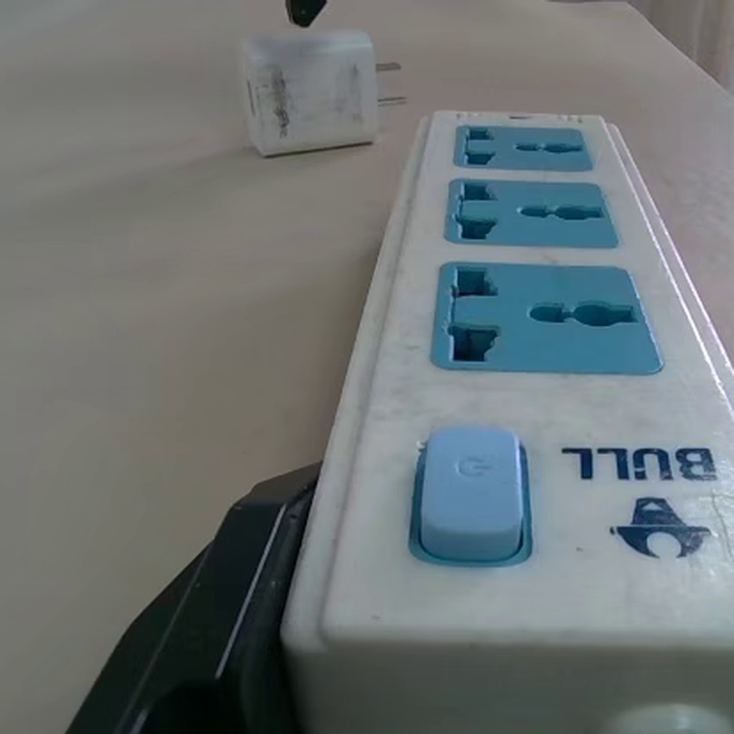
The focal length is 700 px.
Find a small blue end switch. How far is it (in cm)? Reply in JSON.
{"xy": [472, 500], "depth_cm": 7.4}
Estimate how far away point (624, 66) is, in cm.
36.9
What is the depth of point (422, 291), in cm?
11.6
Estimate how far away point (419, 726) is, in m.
0.072
